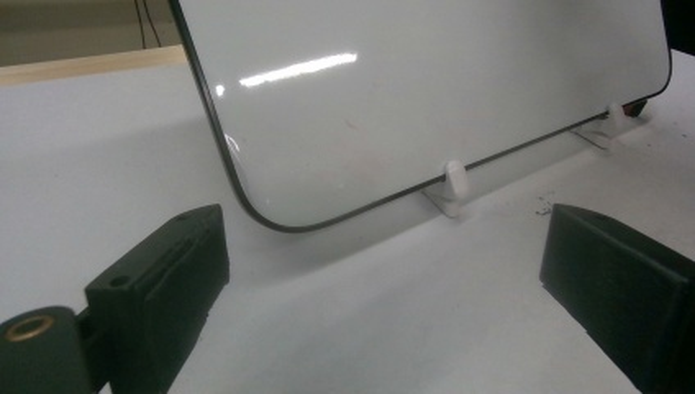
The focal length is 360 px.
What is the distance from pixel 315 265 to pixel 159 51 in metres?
0.34

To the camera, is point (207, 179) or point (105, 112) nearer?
point (207, 179)

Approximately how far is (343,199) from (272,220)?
37mm

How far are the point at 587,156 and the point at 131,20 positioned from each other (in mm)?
1280

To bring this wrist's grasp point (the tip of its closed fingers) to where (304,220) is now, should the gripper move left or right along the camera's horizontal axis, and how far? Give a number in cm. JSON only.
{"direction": "left", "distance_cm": 3.1}

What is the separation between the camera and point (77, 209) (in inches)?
8.10

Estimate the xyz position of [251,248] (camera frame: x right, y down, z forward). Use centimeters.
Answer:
(-5.3, 2.8, 19.5)

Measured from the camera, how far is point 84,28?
104.6cm

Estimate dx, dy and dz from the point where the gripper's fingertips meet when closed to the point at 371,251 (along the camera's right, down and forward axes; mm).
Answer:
(4, 23, 86)

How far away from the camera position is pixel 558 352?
0.17 meters

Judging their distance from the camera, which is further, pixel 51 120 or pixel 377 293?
pixel 51 120

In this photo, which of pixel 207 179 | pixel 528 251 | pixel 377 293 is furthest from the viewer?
pixel 207 179

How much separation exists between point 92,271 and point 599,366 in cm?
24.9

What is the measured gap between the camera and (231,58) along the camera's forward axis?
0.516 feet

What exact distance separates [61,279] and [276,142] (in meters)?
0.13

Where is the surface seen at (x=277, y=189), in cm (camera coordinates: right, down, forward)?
(-3.3, -0.4, 16.7)

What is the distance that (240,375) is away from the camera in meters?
0.15

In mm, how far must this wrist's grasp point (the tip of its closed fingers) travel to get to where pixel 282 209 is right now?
68

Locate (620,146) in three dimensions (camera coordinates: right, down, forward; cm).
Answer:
(22.8, -4.2, 29.5)

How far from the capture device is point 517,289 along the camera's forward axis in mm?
189

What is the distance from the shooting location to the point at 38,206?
0.20 meters

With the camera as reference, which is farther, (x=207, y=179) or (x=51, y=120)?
(x=51, y=120)

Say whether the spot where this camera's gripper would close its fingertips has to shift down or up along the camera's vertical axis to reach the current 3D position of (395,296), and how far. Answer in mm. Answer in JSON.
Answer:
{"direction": "down", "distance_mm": 43}

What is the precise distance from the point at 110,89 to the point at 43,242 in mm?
162

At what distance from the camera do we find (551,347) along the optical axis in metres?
0.17

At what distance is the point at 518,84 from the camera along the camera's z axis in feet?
0.76

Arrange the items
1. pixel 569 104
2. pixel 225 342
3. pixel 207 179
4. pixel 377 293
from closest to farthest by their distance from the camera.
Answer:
pixel 225 342, pixel 377 293, pixel 207 179, pixel 569 104
